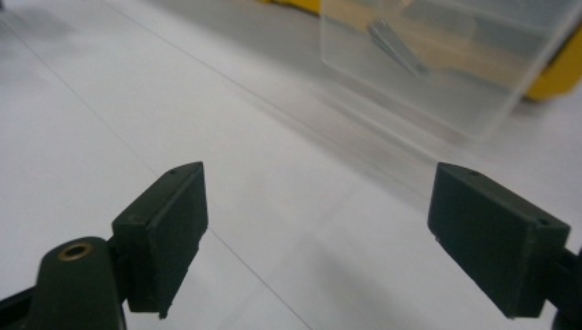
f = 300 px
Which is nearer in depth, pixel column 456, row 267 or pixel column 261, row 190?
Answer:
pixel column 456, row 267
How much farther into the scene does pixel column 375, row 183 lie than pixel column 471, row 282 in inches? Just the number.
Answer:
1.4
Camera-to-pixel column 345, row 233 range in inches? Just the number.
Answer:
6.3
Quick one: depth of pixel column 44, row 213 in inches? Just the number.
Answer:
6.9
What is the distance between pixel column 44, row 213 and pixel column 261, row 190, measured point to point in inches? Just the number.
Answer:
5.1
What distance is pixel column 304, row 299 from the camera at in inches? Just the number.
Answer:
5.5
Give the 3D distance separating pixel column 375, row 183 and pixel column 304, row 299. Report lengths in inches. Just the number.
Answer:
3.0
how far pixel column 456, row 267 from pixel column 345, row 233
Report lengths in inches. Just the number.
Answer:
2.2
